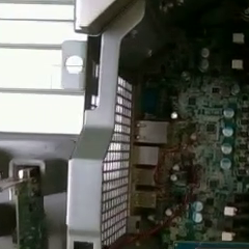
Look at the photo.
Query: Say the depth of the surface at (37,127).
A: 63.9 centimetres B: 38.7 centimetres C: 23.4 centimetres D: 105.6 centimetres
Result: B
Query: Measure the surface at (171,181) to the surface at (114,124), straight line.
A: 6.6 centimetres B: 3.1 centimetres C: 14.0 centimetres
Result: C
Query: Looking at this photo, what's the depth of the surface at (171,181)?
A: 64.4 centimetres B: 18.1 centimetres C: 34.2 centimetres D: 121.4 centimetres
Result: C
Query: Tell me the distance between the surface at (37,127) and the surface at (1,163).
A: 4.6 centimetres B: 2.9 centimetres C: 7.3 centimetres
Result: A
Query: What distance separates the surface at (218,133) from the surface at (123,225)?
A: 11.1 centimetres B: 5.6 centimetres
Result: A
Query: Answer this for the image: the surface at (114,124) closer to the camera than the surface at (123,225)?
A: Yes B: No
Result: A
